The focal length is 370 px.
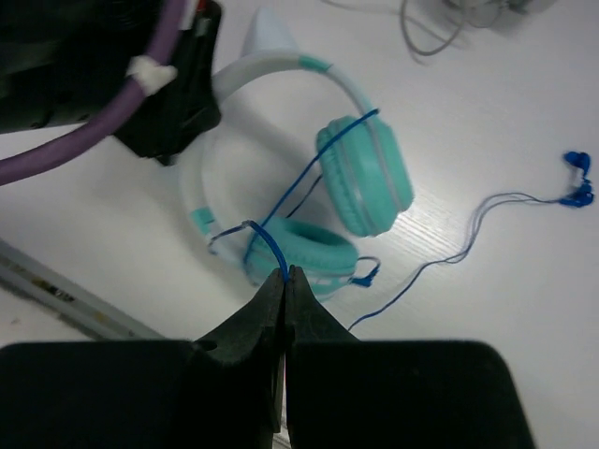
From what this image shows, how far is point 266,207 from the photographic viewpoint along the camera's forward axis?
1.206 ft

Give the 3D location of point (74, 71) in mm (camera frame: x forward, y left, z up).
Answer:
(152, 95, 65)

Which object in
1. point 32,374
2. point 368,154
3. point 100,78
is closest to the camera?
point 32,374

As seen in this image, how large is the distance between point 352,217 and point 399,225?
131 millimetres

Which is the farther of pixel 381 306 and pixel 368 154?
pixel 381 306

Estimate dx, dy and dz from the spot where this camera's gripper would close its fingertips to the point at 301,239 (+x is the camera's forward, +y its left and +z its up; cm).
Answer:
(12.8, -0.6, 1.0)

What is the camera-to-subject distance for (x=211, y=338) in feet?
0.262

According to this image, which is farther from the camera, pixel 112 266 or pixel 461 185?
pixel 461 185

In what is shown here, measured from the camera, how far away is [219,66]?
0.379m

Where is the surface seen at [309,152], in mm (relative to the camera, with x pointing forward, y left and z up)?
(377, -8, 76)

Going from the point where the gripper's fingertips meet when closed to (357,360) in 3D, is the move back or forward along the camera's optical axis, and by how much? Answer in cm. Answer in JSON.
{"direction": "back", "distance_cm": 11.7}

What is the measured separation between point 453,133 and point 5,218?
45.5 centimetres

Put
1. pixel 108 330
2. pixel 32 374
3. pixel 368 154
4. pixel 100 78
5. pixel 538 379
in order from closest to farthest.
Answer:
pixel 32 374 < pixel 100 78 < pixel 368 154 < pixel 108 330 < pixel 538 379

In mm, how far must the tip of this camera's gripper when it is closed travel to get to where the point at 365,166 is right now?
124

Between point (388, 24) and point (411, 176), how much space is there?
0.554 feet

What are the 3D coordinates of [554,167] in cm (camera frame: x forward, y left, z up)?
(39.5, -27.3, 6.4)

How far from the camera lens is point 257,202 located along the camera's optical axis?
14.46 inches

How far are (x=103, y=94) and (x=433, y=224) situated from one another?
31.4 cm

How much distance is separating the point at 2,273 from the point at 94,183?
0.117 m

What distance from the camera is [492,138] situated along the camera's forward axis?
15.48 inches

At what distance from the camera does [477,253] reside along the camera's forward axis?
0.379 m

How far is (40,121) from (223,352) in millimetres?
148

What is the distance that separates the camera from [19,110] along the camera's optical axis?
0.468 feet

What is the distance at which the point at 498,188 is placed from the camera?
388mm

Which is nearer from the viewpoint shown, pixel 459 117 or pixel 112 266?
pixel 112 266

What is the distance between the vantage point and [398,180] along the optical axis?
25.5 cm

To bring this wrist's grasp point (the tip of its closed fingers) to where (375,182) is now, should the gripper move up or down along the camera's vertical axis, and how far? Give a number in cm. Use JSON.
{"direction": "up", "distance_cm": 4.9}
